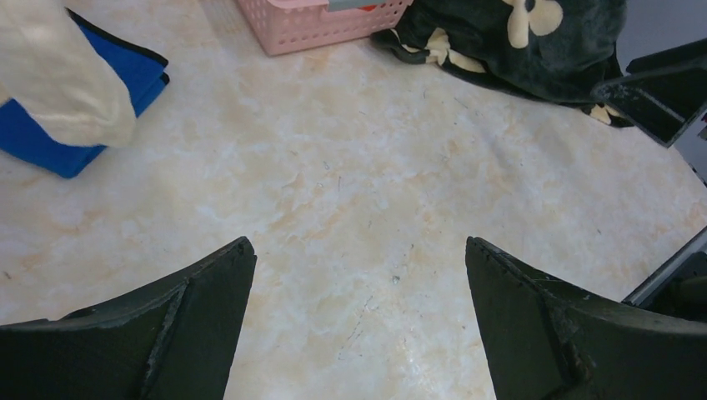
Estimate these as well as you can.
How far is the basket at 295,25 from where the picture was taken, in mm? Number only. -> 398
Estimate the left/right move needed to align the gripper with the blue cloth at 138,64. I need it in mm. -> left 223
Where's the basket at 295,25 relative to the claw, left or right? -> left
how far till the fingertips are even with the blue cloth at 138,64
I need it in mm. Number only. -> 254
